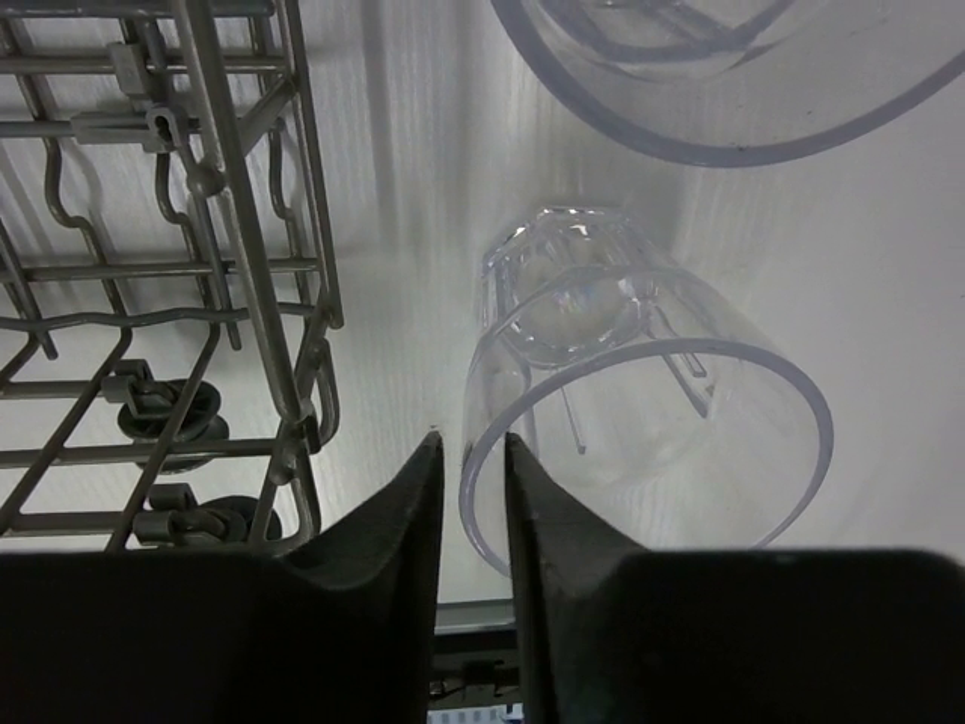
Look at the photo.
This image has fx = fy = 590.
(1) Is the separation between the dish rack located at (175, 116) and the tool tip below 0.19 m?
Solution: Yes.
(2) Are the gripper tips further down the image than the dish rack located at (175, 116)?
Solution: Yes.
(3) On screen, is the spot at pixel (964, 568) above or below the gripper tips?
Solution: Below.
